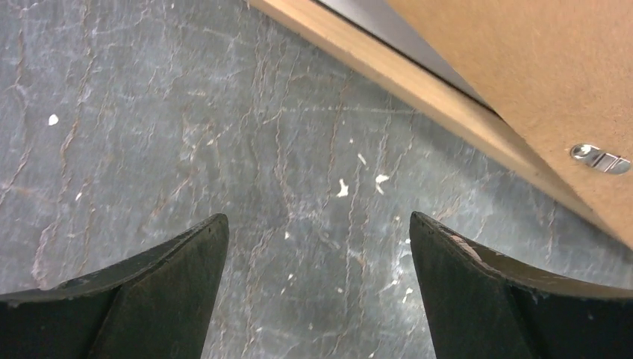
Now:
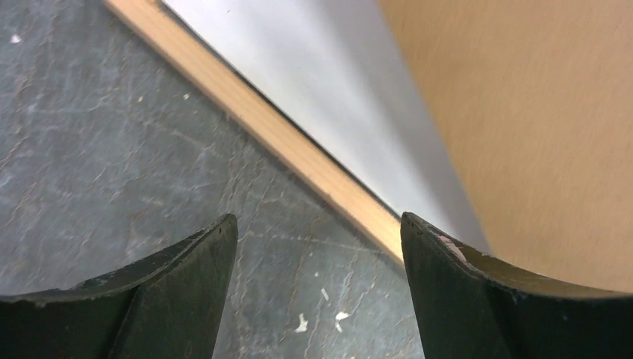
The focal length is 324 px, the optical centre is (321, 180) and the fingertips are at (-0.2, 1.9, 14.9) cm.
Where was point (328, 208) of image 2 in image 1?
[355, 75]
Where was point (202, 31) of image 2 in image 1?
out of view
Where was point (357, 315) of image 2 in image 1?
[398, 176]
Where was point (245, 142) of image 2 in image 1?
[267, 26]
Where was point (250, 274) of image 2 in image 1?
[288, 146]
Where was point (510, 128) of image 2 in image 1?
out of view
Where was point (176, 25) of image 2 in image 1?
out of view
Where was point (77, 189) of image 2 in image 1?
[137, 92]
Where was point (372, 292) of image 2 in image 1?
[410, 152]
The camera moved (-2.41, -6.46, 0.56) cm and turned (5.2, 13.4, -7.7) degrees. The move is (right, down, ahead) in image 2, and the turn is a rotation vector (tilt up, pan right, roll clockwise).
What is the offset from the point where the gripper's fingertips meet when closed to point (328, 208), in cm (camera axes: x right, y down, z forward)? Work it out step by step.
Same point in image 1: (355, 75)
Lens distortion: small
With the camera's turn undone = (355, 75) rotated by (-5.2, -13.4, 7.7) degrees = (291, 107)
Parallax in y = 107 - 208 = -101 px
Pixels from centre = 107 - 180 = -73 px
Depth = (focal length * move down - pixels from centre * move ahead) / parallax = (324 * (-6.46) - (-73) * 0.56) / (-101) = (-2093.04 - (-40.88)) / (-101) = -2052.16 / (-101) = 20.3 cm
Right of the camera = (x - centre x) * depth / focal length = (328 - 321) * 20.3 / 324 = 0.4 cm
Down from the camera = (y - centre y) * depth / focal length = (208 - 180) * 20.3 / 324 = 1.8 cm
From the fingertips = (right, down, depth) - fingertips = (0.4, 1.8, 20.3) - (-0.2, 1.9, 14.9) = (0.6, -0.1, 5.4) cm
Between the fingers? no
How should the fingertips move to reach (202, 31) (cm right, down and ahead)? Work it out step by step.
Same point in image 1: out of view, so can't triangulate
Depth by eye: about 19.9 cm
Right of the camera: about -7.4 cm
Down from the camera: about -9.3 cm
From the fingertips = (right, down, depth) - fingertips = (-7.4, -9.3, 19.9) - (-0.2, 1.9, 14.9) = (-7.2, -11.2, 5.0) cm
Between the fingers? no
